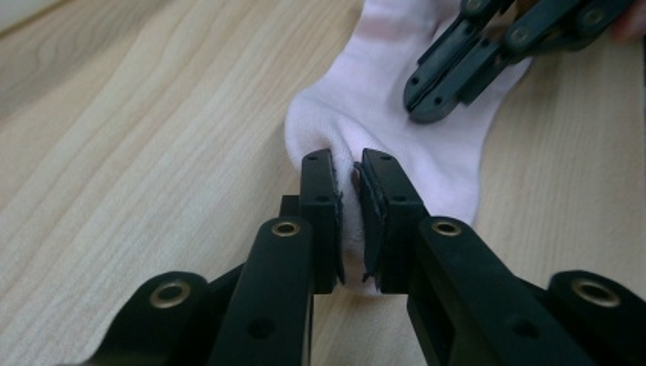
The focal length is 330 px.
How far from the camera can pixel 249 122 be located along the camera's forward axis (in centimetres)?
14.8

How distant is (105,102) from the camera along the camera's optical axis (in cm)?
14.5

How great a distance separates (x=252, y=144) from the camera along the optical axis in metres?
0.143

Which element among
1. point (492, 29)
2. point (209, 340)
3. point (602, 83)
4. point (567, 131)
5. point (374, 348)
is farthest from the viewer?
point (602, 83)

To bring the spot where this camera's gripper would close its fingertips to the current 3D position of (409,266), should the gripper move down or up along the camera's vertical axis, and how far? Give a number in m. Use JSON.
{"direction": "down", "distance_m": 0.018}

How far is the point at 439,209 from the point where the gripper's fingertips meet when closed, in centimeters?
3.4

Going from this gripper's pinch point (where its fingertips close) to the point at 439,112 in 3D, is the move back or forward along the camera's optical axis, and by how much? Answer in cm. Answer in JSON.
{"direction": "forward", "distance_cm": 2.4}

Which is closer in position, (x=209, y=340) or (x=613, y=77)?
(x=209, y=340)

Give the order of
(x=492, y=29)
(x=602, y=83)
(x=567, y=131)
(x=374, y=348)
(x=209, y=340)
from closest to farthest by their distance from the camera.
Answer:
1. (x=209, y=340)
2. (x=374, y=348)
3. (x=492, y=29)
4. (x=567, y=131)
5. (x=602, y=83)

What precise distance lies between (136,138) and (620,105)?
0.807 ft

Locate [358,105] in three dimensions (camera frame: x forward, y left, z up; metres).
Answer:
(0.147, -0.016, 0.034)

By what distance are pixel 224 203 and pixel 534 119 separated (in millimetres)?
157

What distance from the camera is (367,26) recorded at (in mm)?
175

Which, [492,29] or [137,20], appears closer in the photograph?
[492,29]

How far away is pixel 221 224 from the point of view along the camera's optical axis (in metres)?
0.124

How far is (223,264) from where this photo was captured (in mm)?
116

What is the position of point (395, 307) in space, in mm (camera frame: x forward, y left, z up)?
(116, -25, -44)

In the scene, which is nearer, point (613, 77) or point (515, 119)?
point (515, 119)

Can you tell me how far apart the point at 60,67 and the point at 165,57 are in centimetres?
4.6

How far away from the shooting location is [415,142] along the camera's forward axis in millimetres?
141

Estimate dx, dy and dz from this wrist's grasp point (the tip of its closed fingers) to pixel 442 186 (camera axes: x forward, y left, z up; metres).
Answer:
(0.013, -0.035, 0.001)

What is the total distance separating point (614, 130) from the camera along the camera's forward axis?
0.559ft

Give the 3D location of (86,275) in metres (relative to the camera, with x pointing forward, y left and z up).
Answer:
(0.110, 0.080, -0.031)

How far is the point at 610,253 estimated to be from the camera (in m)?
0.136

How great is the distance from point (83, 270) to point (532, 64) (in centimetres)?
23.6

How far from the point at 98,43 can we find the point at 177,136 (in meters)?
0.072

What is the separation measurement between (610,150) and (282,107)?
0.536ft
